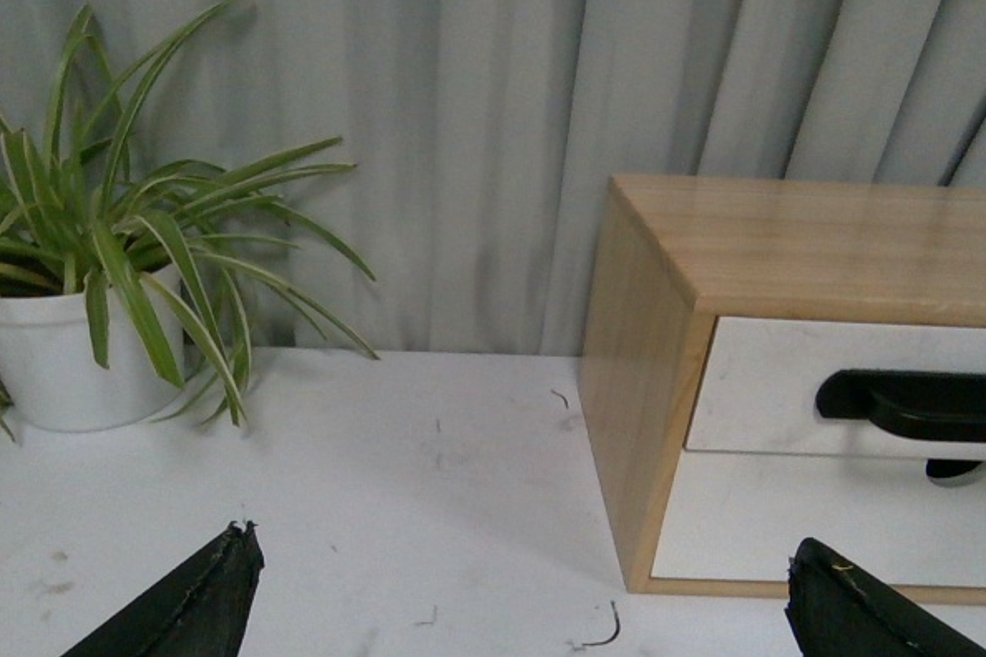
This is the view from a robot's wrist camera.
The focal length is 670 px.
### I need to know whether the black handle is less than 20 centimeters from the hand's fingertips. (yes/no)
no

